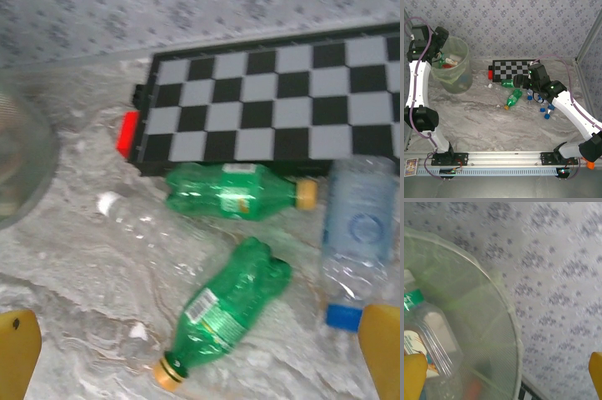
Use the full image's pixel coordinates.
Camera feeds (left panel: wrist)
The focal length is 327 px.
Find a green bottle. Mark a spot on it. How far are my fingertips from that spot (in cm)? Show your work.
Where the fingertips would meet: pixel (199, 323), depth ≈ 9.3 cm
Green bottle: pixel (228, 308), depth ≈ 28.7 cm
Ahead = object depth - fingertip depth = 28.7 - 9.3 = 19.4 cm
Right of the fingertips ≈ 2.8 cm
Down from the fingertips ≈ 6.0 cm
Straight-line distance = √(ahead² + right² + down²) = √(19.4² + 2.8² + 6.0²) = 20.5 cm
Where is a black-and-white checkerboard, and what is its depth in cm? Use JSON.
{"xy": [295, 92], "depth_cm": 37.6}
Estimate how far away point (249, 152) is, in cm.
36.2
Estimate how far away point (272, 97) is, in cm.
38.2
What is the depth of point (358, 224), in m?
0.284
